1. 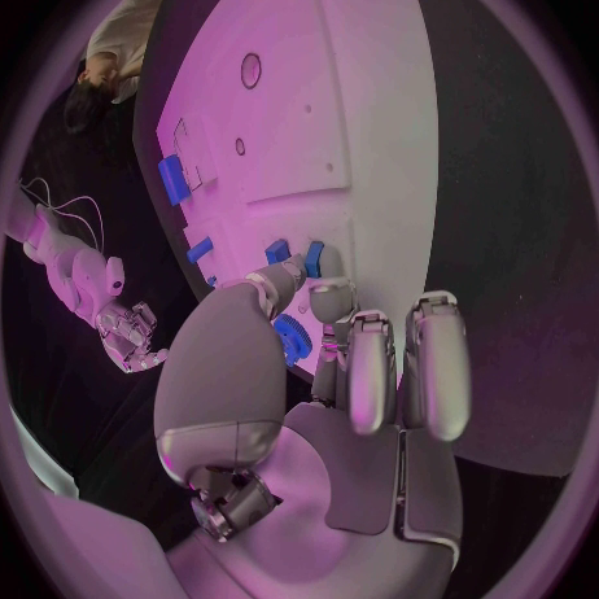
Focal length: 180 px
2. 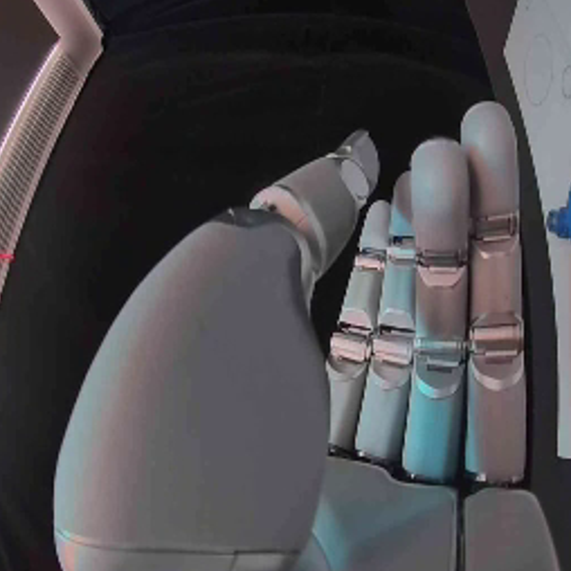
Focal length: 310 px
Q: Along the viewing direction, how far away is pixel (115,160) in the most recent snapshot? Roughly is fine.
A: Maybe 91 cm.
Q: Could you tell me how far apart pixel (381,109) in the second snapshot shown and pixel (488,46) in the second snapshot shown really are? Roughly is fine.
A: That's roughly 36 cm.
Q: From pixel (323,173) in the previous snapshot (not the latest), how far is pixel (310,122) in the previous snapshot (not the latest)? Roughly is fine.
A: Looks like 3 cm.
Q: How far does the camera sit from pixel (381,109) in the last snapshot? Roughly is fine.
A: Pixel (381,109) in the last snapshot sits about 69 cm away.
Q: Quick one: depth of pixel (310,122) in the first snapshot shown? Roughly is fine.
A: Maybe 9 cm.
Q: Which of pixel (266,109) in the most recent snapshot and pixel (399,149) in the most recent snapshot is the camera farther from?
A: Pixel (266,109) in the most recent snapshot is further away.
